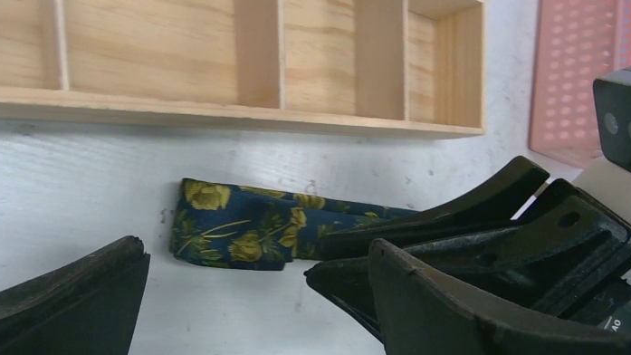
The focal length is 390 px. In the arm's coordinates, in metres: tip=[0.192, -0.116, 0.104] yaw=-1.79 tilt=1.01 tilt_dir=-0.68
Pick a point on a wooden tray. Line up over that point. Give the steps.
Wooden tray: pixel (330, 55)
Spot straight below the gripper: (173, 227)
Error right in the image ~ 0.128 m
Error up in the image ~ 0.123 m
Image right, in the arm's axes = (cos(yaw), sin(yaw)) = (cos(-1.79), sin(-1.79)) = (-0.217, -0.976)
Image up, in the arm's axes = (-sin(yaw), cos(yaw)) = (0.976, -0.217)
Move = error right * image right + error up * image up = 0.128 * (-0.217, -0.976) + 0.123 * (0.976, -0.217) = (0.092, -0.152) m
New position = tip + move = (0.192, -0.116) + (0.092, -0.152) = (0.284, -0.268) m
Distance to move = sqrt(0.092**2 + (-0.152)**2) = 0.178 m
Lined up already (within 0.02 m)? 0.178 >= 0.02, so no
